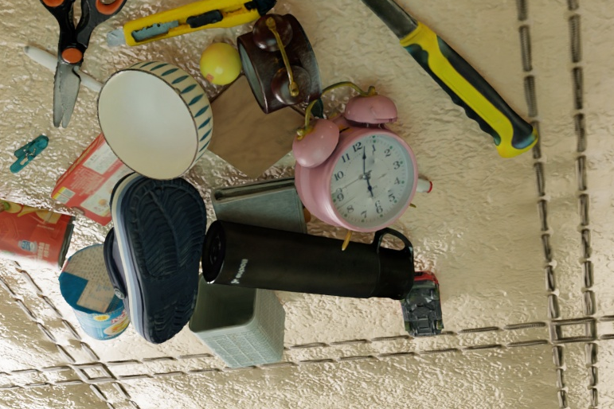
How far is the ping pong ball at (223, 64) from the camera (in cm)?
69.4
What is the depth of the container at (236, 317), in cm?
93.7
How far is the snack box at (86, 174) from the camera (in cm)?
82.1
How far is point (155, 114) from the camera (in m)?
0.681
